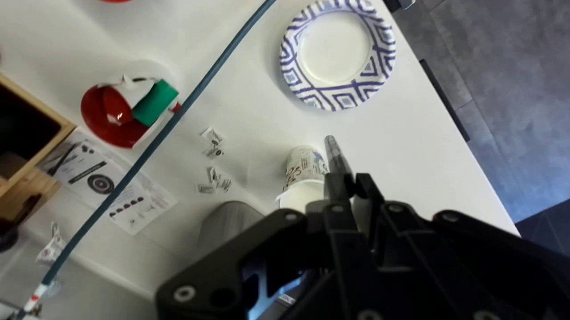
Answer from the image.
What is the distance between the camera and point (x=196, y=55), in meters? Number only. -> 0.457
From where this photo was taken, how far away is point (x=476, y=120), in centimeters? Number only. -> 150.7
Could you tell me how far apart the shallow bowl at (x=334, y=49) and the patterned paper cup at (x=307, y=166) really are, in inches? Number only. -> 6.7
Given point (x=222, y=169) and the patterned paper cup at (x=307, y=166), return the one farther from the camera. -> point (x=222, y=169)
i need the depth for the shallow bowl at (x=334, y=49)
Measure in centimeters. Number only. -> 45.4
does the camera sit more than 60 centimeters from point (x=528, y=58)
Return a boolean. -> true
